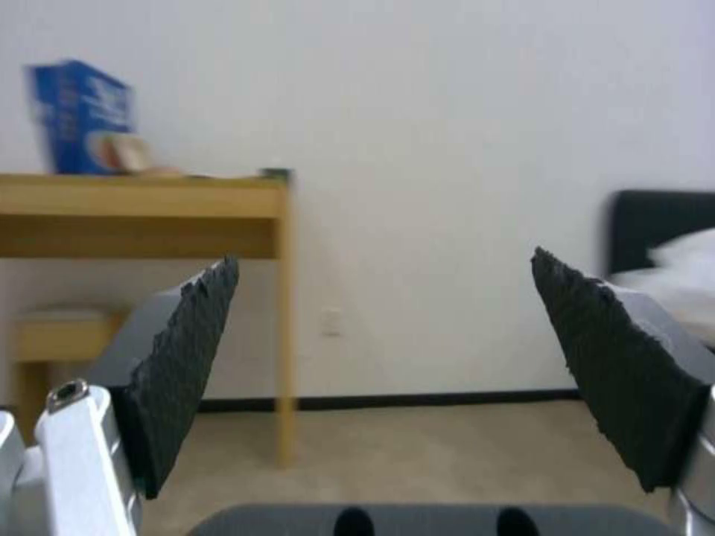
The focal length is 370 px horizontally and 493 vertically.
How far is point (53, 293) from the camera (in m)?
1.663
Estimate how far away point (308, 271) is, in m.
1.824
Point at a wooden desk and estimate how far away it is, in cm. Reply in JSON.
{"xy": [149, 200], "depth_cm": 127.0}
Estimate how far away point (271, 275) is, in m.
1.805
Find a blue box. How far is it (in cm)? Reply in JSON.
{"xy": [82, 116], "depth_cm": 130.3}
